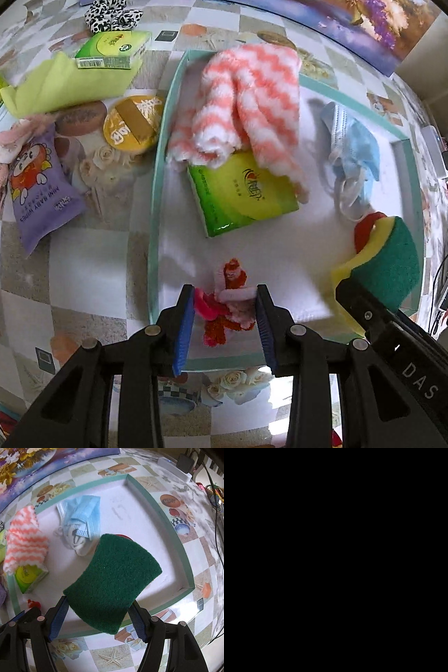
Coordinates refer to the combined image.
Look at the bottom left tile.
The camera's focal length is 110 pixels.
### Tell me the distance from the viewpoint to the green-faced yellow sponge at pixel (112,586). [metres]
From the viewpoint of this photo, the green-faced yellow sponge at pixel (112,586) is 0.099 metres away.

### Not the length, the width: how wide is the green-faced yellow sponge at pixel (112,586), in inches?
For the green-faced yellow sponge at pixel (112,586), the width is 2.3 inches.

